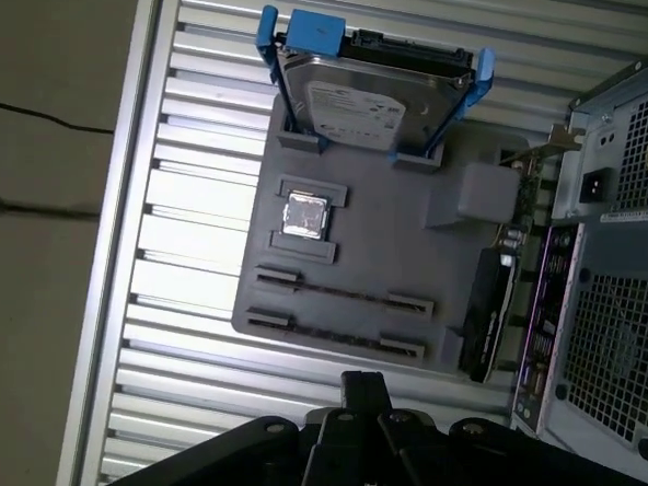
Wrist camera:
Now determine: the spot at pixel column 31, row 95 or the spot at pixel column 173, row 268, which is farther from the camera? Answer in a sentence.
The spot at pixel column 31, row 95 is further.
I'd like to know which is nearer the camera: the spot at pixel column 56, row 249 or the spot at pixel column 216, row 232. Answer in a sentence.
It's the spot at pixel column 216, row 232.
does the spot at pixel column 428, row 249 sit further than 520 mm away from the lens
nope
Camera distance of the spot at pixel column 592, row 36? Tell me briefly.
About 361 mm from the camera.
